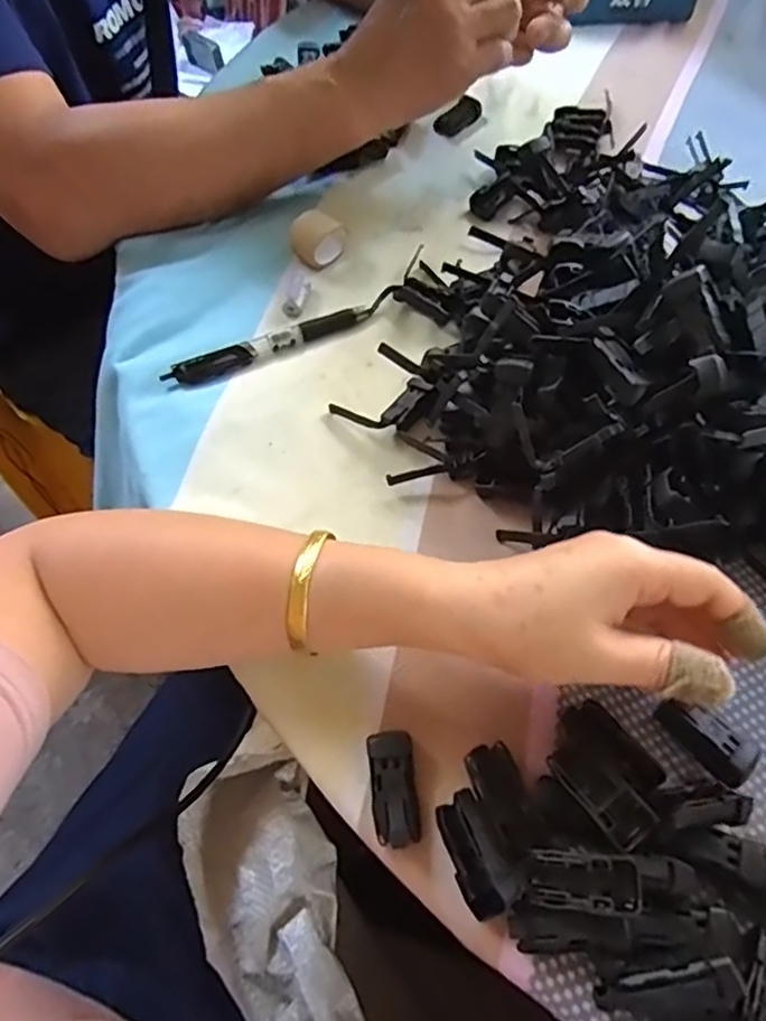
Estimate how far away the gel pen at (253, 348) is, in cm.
43.3
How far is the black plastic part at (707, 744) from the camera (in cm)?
31.4
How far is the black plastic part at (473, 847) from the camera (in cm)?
27.9
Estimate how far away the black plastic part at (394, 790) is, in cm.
29.6
